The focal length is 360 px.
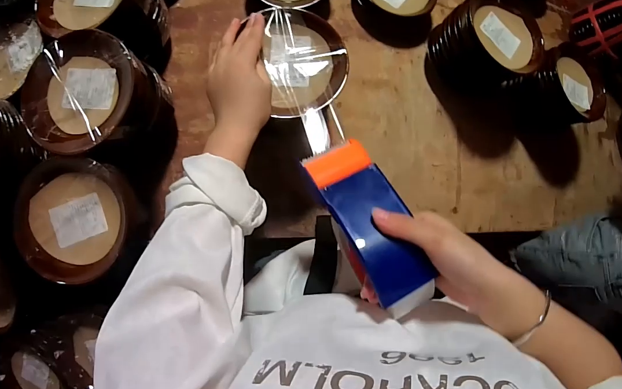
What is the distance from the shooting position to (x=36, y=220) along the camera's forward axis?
322mm

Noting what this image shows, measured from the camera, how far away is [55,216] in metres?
0.344

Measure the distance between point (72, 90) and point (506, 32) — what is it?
0.621m

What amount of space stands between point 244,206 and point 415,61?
1.544 feet

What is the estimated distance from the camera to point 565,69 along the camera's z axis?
0.502m

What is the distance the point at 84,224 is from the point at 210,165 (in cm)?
19.3

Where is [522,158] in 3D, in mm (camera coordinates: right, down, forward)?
(449, -86, 660)

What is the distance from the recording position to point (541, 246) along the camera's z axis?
2.160 feet

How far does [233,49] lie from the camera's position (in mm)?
370

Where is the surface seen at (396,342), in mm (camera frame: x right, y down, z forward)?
(71, 119, 266)

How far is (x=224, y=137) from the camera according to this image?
13.97 inches

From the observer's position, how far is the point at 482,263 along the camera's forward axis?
0.248 meters

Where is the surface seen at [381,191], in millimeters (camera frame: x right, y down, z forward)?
(59, -3, 298)

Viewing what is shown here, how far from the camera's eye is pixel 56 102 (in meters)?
0.332

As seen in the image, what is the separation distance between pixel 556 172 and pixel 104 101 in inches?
33.79

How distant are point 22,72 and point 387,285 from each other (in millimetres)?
511

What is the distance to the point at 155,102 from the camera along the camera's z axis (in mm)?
432

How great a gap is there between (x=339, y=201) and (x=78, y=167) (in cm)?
28.9
